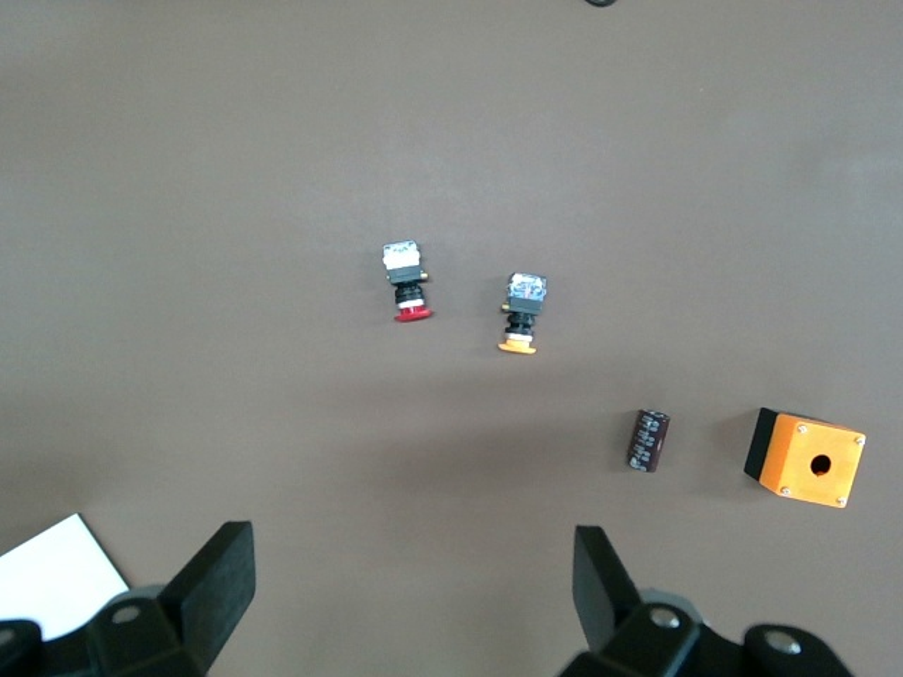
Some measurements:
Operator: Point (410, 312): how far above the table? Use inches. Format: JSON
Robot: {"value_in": 1.0}
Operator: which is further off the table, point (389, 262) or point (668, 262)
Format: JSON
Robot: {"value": "point (389, 262)"}
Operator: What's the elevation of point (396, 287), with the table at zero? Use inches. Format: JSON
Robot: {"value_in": 0.6}
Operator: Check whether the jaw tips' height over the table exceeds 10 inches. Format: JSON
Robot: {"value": true}
